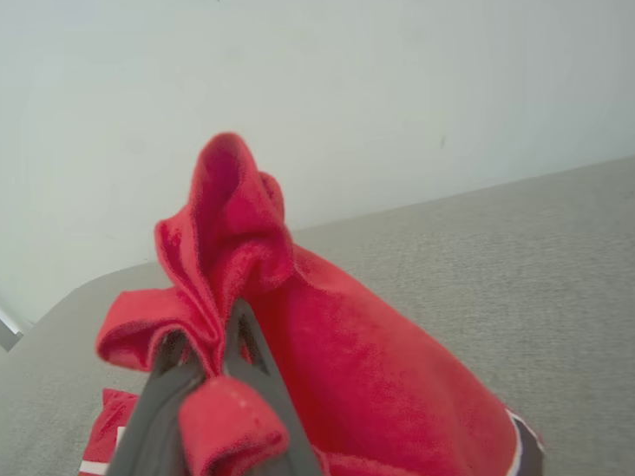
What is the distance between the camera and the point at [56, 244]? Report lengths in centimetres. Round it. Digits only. 74
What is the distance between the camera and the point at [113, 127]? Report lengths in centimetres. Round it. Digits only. 60
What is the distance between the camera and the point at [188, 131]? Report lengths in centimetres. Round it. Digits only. 58
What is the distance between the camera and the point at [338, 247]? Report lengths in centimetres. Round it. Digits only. 42
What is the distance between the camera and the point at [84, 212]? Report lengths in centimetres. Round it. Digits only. 69
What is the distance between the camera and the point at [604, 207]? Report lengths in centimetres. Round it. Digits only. 31
